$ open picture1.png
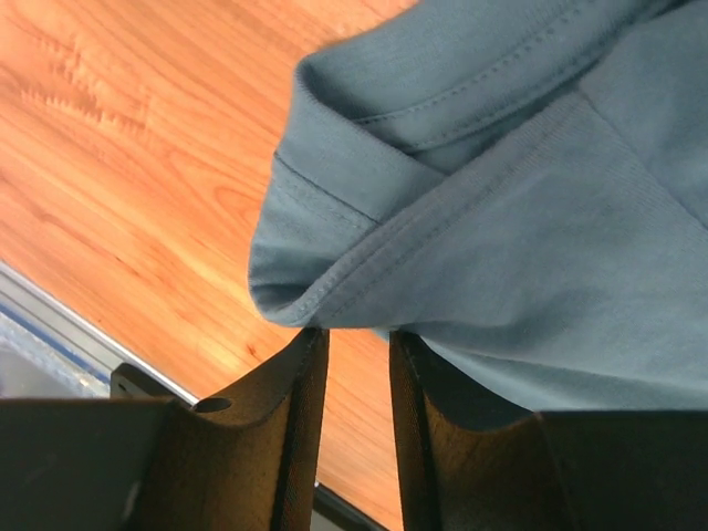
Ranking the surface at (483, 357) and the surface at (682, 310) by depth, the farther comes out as the surface at (483, 357).
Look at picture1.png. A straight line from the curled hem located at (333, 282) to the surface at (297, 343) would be 25 mm long.
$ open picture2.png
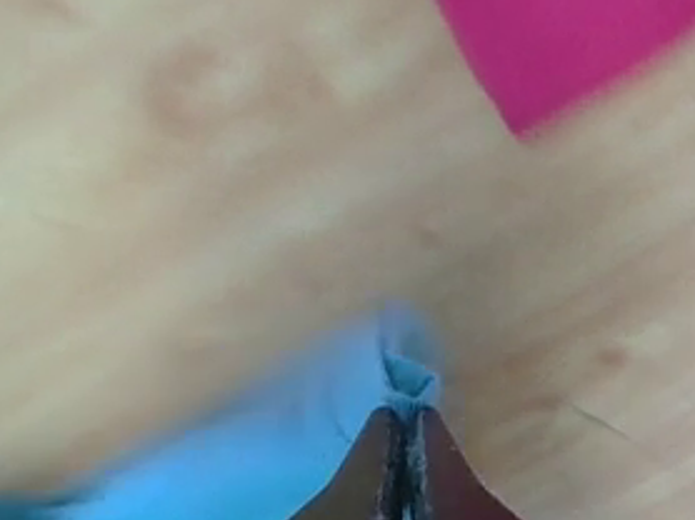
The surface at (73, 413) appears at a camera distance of 455 mm.
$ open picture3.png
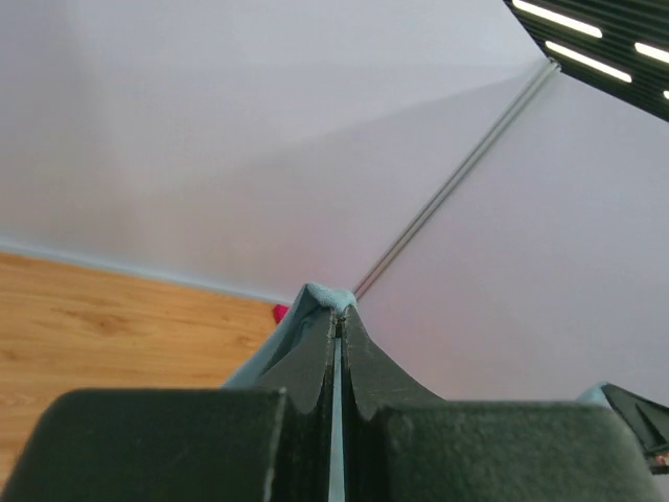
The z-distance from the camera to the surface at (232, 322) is 1019 mm.
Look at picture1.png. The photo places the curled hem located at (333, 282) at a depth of 131 mm.
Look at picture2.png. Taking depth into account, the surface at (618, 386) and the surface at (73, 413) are 249 mm apart.
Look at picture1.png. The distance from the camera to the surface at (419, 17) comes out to 90 mm.
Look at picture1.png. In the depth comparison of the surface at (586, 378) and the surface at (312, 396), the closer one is the surface at (312, 396).
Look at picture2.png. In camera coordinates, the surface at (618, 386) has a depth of 365 mm.
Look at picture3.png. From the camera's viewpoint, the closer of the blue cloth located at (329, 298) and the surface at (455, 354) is the blue cloth located at (329, 298).
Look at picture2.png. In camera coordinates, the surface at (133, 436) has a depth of 442 mm.
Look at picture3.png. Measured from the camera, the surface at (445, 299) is 1105 mm away.
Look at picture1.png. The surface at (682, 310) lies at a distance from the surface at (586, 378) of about 38 mm.
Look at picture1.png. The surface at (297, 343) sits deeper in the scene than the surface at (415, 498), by 34 mm.
